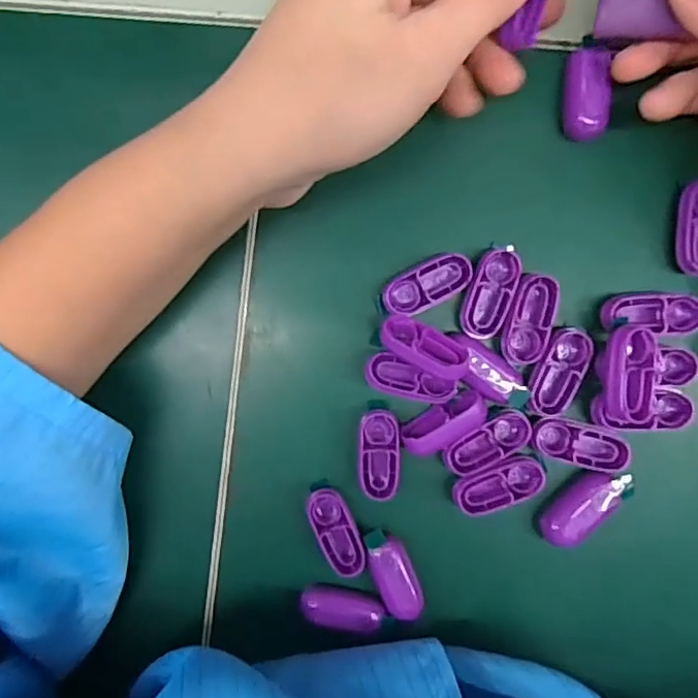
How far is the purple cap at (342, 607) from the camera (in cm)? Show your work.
Opposite edges: (299, 601), (385, 619)
Real size: about 3.5 cm
Apparent size = sqrt((385 - 299)^2 + (619 - 601)^2) = 88 px
Focal length: about 590 px
Distance = focal length * real size / apparent size = 590 * 3.5 / 88 = 23.5 cm
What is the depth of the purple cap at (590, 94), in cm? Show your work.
Opposite edges: (587, 46), (587, 142)
Real size: about 3.5 cm
Apparent size = 142 - 46 = 96 px
Distance = focal length * real size / apparent size = 590 * 3.5 / 96 = 21.5 cm
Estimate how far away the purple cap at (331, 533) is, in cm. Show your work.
Opposite edges: (316, 489), (357, 577)
Real size: about 3.9 cm
Apparent size = sqrt((357 - 316)^2 + (577 - 489)^2) = 97 px
Distance = focal length * real size / apparent size = 590 * 3.9 / 97 = 23.7 cm
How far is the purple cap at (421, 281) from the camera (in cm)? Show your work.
Opposite edges: (382, 305), (472, 263)
Real size: about 3.7 cm
Apparent size = sqrt((472 - 382)^2 + (305 - 263)^2) = 99 px
Distance = focal length * real size / apparent size = 590 * 3.7 / 99 = 22.1 cm
